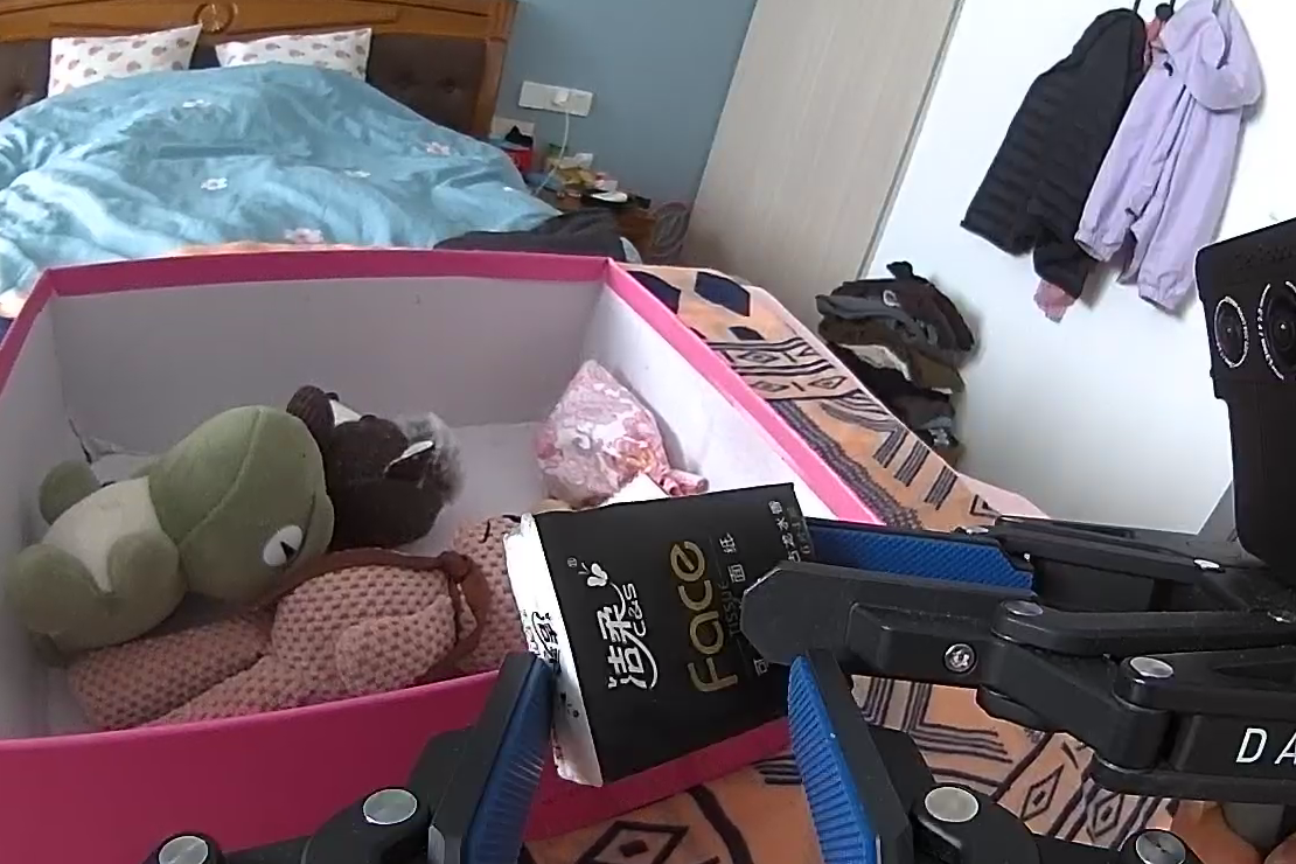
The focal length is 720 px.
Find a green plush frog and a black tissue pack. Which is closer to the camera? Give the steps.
Green plush frog: pixel (204, 517), depth ≈ 18.9 cm
Black tissue pack: pixel (671, 622), depth ≈ 12.7 cm
Comparison: 12.7 < 18.9
Closer: black tissue pack
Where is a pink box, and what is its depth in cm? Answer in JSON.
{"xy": [228, 774], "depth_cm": 12.1}
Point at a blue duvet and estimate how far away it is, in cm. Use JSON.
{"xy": [146, 179], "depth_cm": 90.3}
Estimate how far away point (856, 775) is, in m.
0.084
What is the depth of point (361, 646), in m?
0.188
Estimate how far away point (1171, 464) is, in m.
1.264
